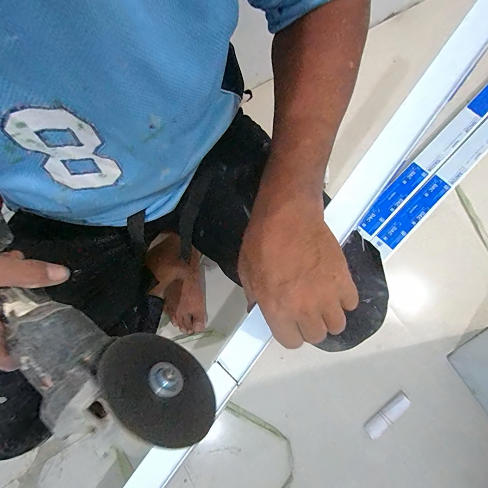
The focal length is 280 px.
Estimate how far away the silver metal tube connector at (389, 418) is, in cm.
63.5
